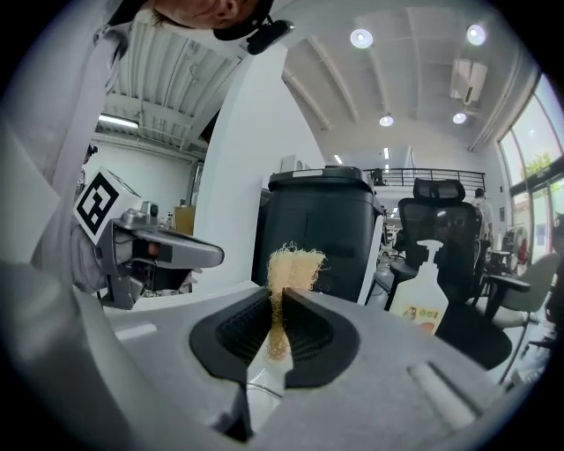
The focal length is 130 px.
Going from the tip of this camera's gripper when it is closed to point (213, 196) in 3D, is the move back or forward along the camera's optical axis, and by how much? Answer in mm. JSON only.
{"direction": "forward", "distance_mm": 363}

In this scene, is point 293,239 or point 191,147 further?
point 191,147

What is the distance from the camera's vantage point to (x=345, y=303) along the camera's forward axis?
0.069 meters

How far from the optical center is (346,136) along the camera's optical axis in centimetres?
496.9

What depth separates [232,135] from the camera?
49.3 cm

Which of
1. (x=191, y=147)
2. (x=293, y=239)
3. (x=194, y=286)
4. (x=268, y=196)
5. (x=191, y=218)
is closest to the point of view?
(x=194, y=286)

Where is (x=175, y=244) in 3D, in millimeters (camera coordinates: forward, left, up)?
(117, 108, -24)

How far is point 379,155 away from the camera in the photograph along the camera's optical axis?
4.715 metres

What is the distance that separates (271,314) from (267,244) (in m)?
0.591

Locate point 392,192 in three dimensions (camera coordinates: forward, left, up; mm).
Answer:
(4515, -4713, 1210)

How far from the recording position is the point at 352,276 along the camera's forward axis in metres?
0.468

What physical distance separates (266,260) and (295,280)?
0.593 m

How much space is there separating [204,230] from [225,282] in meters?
0.241

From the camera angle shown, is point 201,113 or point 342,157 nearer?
point 201,113

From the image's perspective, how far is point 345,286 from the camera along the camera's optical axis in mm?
470

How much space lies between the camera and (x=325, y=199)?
0.539 meters

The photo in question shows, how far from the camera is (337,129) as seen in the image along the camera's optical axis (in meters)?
4.964

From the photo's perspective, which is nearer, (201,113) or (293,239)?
(293,239)

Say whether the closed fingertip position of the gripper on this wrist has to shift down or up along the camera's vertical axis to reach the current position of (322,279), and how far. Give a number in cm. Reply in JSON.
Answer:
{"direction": "down", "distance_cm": 18.8}

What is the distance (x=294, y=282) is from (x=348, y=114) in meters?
6.447

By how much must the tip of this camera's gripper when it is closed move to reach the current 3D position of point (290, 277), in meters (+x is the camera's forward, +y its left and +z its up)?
(0.003, -0.016, 0.005)

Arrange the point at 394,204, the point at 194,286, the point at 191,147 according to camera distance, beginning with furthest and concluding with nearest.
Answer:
the point at 394,204, the point at 191,147, the point at 194,286

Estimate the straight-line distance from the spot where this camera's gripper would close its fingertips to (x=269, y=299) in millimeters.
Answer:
13

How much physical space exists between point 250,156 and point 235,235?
37.0cm

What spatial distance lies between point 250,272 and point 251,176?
0.464 m

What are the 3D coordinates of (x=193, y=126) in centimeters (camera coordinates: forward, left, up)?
(191.0, 160.9, 177.6)

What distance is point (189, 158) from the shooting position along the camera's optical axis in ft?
9.201
